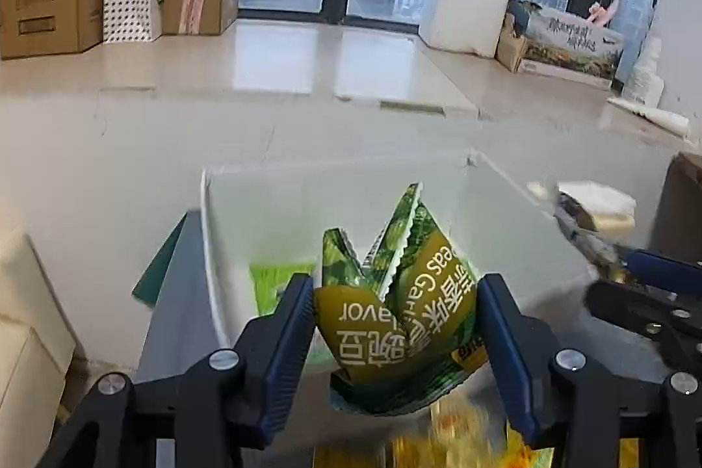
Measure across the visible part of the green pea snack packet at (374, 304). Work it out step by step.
Physical size ≈ 4.8 cm
Edges: (316, 316), (476, 285)
Size in pixels = √((476 - 316)² + (316 - 285)²) = 163 px
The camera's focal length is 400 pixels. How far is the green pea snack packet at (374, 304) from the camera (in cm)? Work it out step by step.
Distance = focal length · physical size / size in pixels = 400 · 4.8 / 163 = 11.8 cm
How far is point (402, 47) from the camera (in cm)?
82.1
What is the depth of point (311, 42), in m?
0.726
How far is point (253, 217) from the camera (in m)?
0.355
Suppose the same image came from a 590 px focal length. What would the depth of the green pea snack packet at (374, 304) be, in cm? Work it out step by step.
Distance = focal length · physical size / size in pixels = 590 · 4.8 / 163 = 17.4 cm
